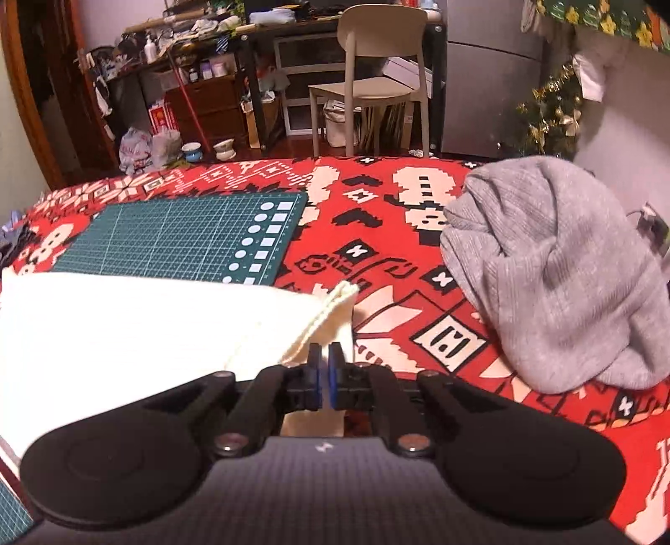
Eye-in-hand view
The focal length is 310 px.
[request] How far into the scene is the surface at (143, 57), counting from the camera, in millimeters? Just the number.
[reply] 1392
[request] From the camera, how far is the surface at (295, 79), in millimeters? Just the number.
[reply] 1590
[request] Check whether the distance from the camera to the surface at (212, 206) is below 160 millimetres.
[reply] No.
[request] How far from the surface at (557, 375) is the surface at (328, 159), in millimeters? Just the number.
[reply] 334
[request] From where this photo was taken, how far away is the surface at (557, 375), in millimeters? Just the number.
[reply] 134
